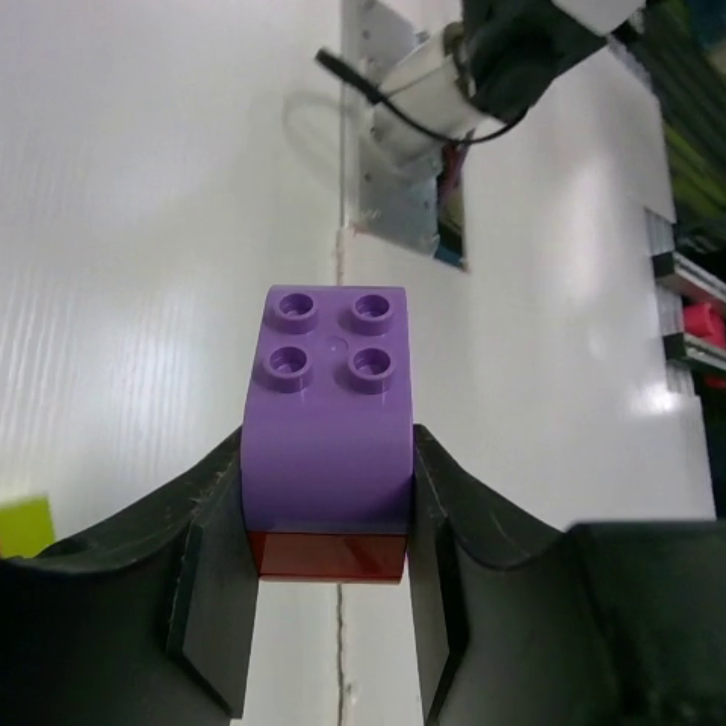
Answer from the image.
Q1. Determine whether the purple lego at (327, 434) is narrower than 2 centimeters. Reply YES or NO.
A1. NO

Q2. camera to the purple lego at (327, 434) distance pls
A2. Its depth is about 114 millimeters.

